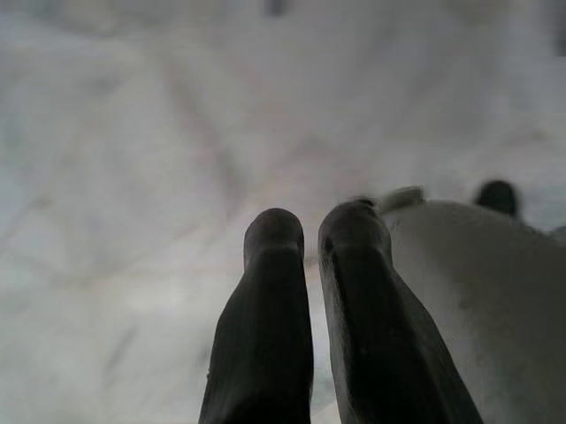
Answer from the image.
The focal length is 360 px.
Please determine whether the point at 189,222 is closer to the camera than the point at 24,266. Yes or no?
Yes.
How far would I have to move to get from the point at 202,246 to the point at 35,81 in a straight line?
22.0 inches.
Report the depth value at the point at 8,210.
30.2 inches.
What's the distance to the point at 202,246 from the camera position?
24.8 inches.
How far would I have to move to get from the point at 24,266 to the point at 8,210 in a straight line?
5.0 inches.
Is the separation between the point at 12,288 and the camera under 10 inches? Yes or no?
No.
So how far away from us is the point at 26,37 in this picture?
31.3 inches.
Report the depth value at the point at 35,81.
31.1 inches.
